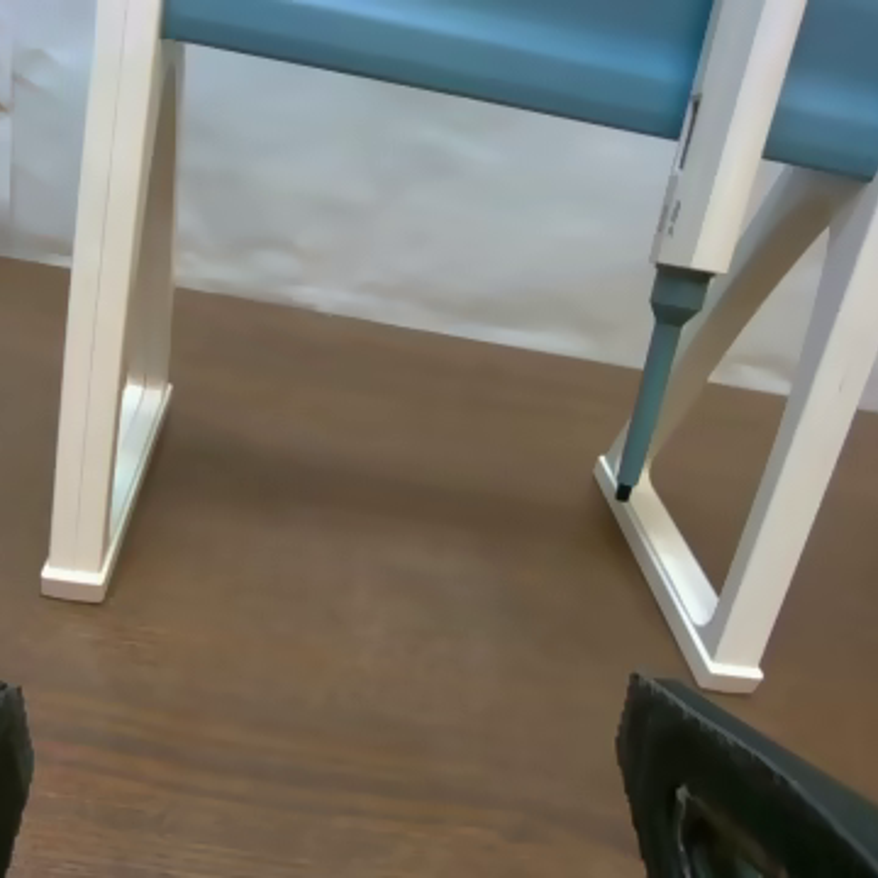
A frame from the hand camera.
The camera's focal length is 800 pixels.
- If a crop mistakenly cut the part of the stand at [113, 320] out of the photo, which half was kept, right or left?
1. right
2. left
- 1. right
- Which direction, right or left, do you sweep the pipette at [691, 245] to get it farther from the gripper, as the camera sees it?
1. right
2. left
- 1. right
